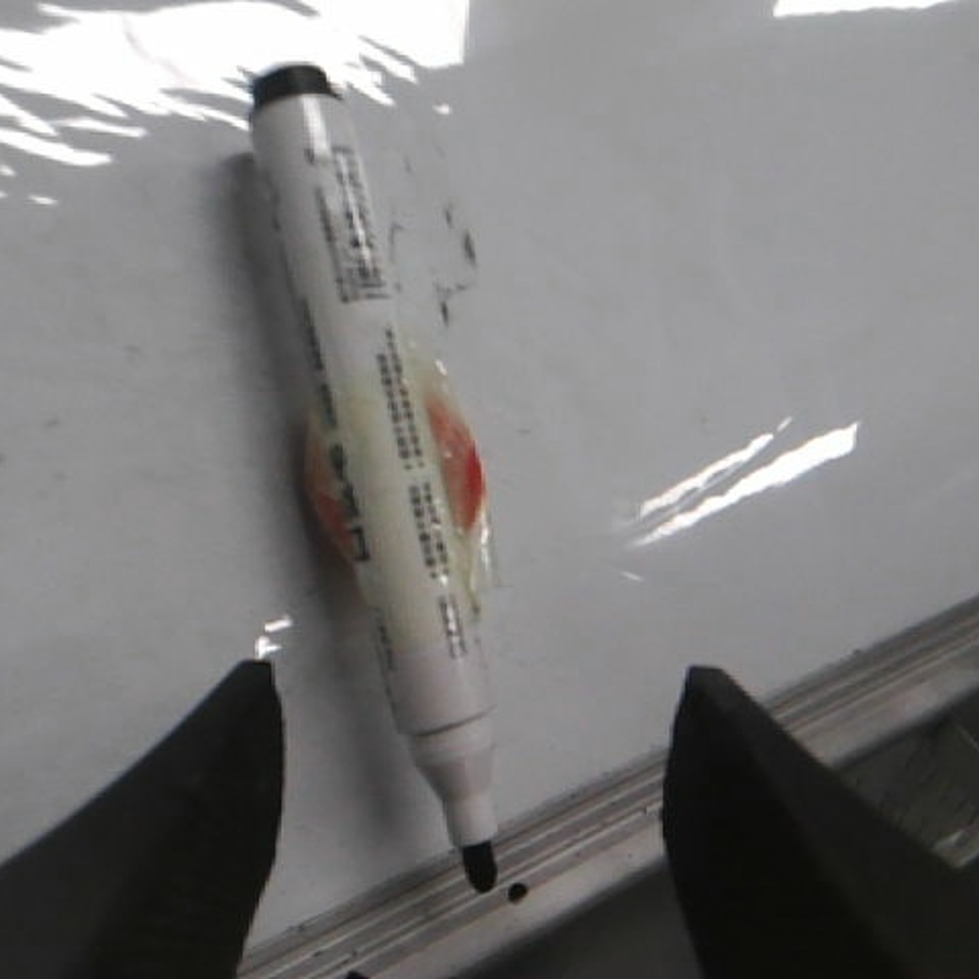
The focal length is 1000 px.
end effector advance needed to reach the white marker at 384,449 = 43 mm
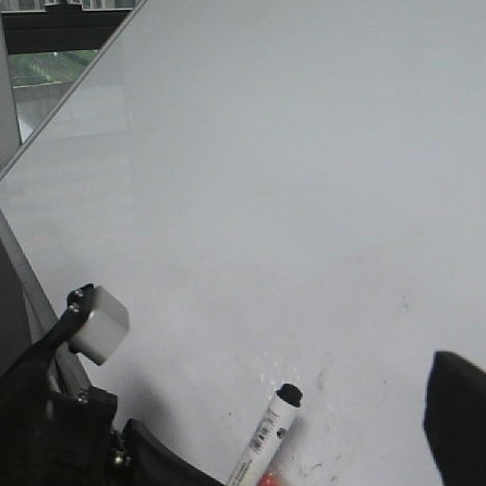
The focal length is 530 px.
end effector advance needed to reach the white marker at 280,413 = 168 mm
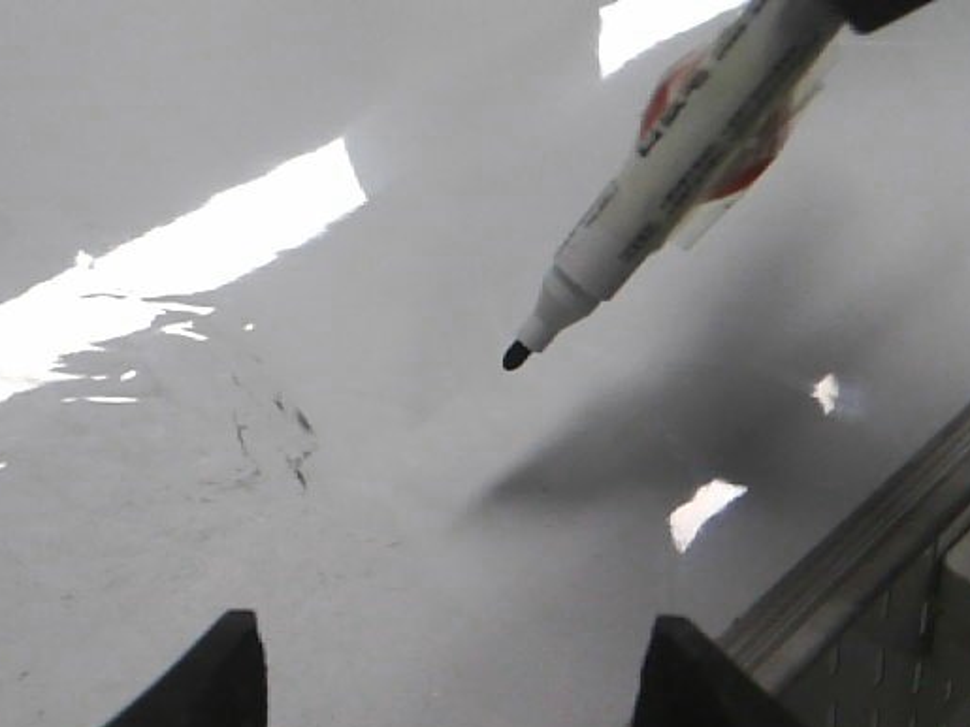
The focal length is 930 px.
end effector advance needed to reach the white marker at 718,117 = 82 mm
